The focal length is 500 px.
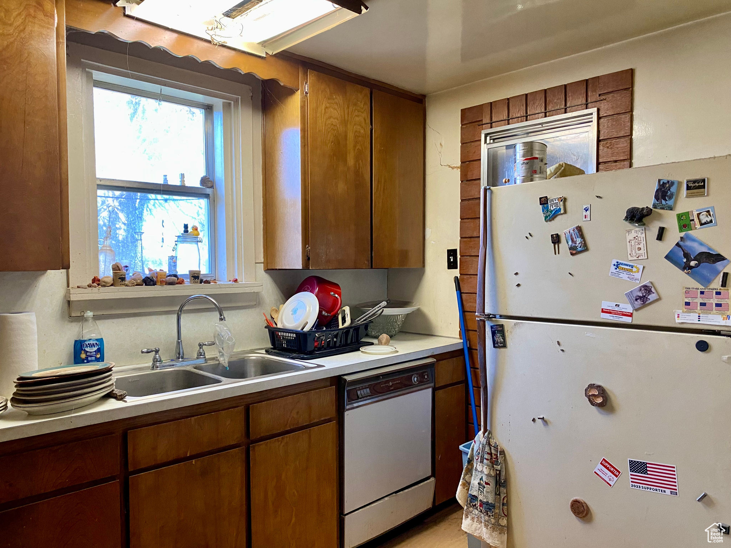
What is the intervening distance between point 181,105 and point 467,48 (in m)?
1.38

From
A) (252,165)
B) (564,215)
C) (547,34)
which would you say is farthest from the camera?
(252,165)

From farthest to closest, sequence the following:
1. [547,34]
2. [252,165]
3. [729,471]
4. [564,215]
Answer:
[252,165] > [547,34] > [564,215] > [729,471]

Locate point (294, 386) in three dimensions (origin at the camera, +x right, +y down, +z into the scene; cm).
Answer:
(-28, 44, 193)

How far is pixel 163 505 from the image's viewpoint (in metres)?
1.57

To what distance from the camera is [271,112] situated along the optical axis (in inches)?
99.3

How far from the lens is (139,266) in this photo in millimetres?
2203

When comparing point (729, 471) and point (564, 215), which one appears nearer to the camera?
point (729, 471)

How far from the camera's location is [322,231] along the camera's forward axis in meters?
2.46

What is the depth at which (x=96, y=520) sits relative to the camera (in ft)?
4.71

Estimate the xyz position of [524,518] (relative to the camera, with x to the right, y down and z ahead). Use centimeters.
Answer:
(59, 91, 184)

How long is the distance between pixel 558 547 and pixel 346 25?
7.09 feet

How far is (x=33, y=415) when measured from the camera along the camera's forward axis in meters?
1.38

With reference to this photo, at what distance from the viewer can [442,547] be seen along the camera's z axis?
2.28 metres

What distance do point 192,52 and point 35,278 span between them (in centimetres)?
106

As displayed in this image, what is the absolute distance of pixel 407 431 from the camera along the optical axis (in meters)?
2.35

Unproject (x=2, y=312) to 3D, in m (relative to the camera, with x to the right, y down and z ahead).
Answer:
(-1.31, 0.14, 1.79)

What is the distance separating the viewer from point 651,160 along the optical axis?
2133 mm

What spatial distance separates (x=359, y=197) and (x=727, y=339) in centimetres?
172

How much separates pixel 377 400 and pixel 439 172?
142 cm

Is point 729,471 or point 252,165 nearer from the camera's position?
point 729,471

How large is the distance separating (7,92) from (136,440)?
1104 mm

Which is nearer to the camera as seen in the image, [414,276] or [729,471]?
[729,471]
